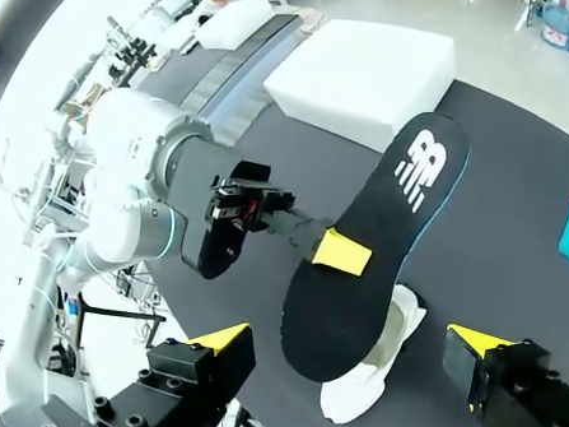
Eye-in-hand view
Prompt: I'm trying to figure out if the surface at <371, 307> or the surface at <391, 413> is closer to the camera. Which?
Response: the surface at <371, 307>

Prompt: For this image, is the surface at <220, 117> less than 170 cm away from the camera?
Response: yes

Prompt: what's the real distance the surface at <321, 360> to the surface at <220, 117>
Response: 104.4 cm

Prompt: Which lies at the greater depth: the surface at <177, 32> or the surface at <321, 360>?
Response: the surface at <177, 32>

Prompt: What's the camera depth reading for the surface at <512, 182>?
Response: 39.4 cm

